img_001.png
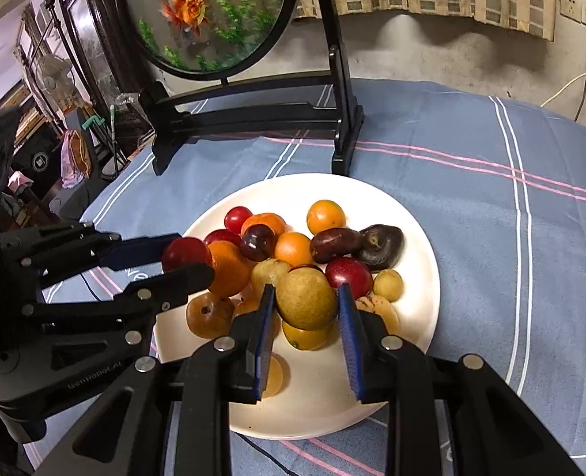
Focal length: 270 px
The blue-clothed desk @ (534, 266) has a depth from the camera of 0.171 metres.
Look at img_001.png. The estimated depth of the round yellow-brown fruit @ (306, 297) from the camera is 0.103 metres.
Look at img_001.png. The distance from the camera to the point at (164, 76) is 1.238 metres.
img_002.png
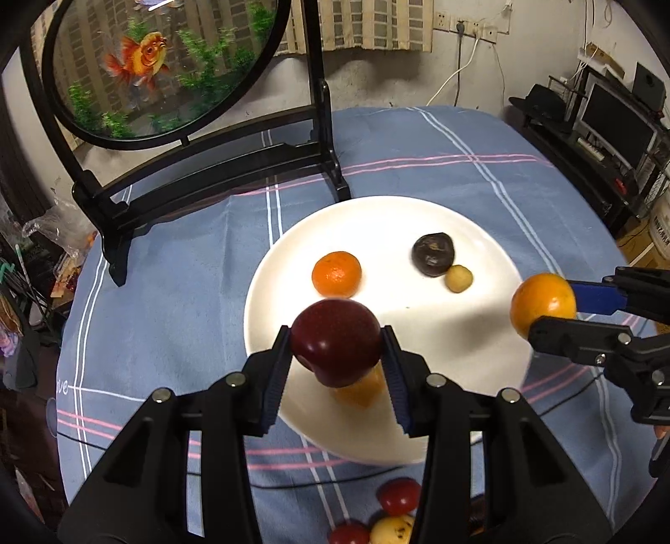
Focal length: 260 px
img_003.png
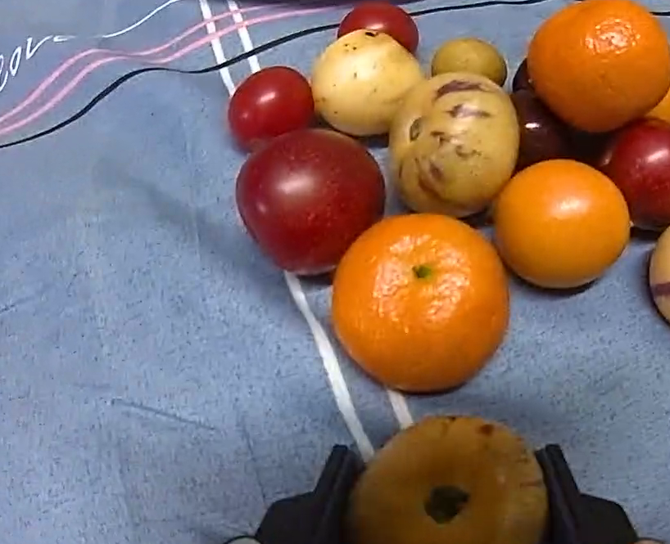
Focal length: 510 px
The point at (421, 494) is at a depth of 0.091 metres.
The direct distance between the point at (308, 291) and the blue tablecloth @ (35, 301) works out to 0.099 metres.
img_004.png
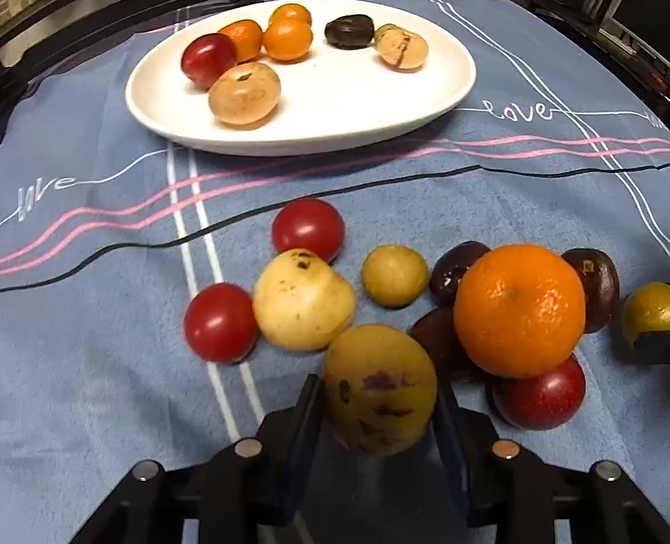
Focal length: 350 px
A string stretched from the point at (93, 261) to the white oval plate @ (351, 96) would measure 0.191 metres.
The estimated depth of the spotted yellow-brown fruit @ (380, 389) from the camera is 0.096 metres.
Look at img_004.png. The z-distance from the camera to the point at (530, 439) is 0.121 metres.
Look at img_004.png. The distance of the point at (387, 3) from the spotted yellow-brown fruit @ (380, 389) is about 0.420 metres.
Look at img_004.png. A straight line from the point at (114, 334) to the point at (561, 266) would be 0.184 metres long.
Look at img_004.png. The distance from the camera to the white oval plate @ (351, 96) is 0.221 metres.
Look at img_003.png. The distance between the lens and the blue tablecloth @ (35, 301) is 0.154 metres.
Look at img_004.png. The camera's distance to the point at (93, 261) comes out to 0.155 metres.
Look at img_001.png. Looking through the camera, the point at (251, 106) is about 0.366 metres away.
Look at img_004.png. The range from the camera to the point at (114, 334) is 0.139 metres.
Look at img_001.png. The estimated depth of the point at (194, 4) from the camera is 0.233 metres.
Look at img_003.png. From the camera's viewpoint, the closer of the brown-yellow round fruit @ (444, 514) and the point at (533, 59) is the brown-yellow round fruit @ (444, 514).
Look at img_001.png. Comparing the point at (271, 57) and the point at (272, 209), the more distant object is the point at (271, 57).
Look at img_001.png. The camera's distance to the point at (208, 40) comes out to 0.280 metres.
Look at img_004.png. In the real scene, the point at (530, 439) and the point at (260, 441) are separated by 0.115 metres, point to point.
